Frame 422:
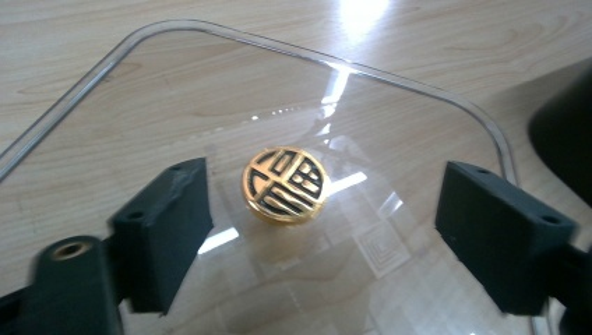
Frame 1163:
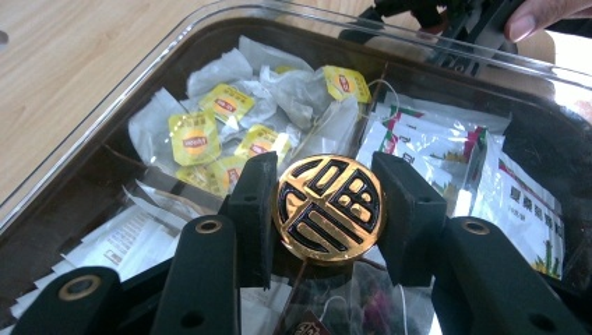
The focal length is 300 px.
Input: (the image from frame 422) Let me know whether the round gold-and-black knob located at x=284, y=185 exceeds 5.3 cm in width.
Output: No.
